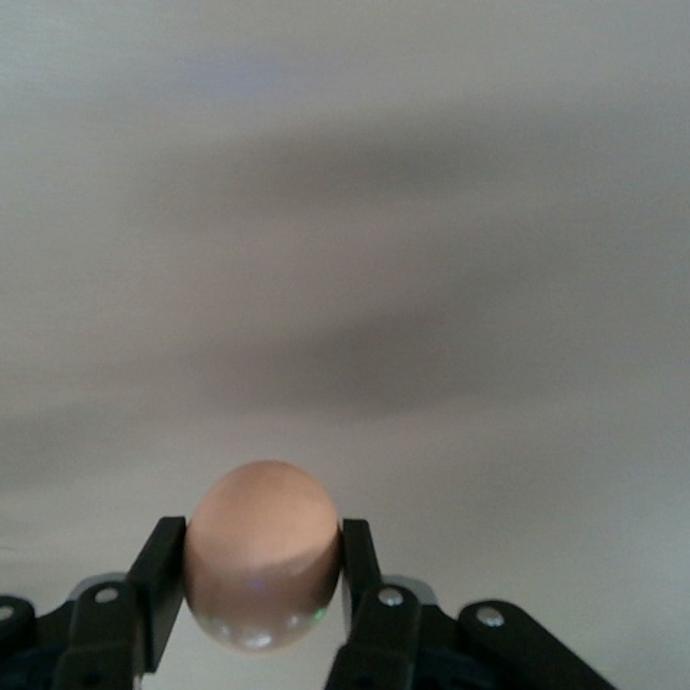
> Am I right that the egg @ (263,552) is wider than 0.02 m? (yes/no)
Yes.
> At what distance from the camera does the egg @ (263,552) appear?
Around 13.0 cm.
